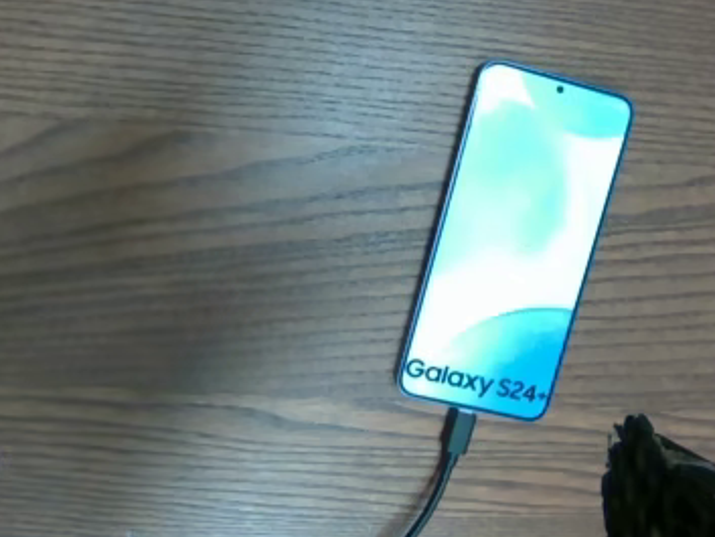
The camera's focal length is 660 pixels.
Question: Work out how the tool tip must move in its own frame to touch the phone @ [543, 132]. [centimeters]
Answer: right by 10.8, down by 2.0, forward by 21.7

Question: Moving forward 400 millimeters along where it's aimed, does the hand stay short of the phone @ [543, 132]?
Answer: no

